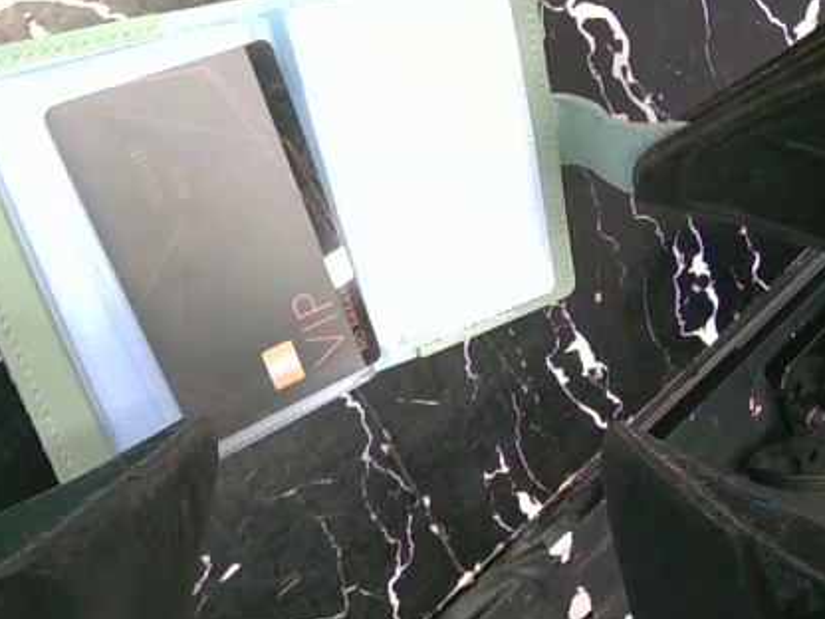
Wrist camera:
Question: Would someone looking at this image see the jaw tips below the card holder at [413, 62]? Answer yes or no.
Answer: Yes

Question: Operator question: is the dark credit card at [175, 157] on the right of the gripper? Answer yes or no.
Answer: No

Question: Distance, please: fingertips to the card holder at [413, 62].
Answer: 105 millimeters

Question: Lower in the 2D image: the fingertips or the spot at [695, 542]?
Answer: The spot at [695, 542]

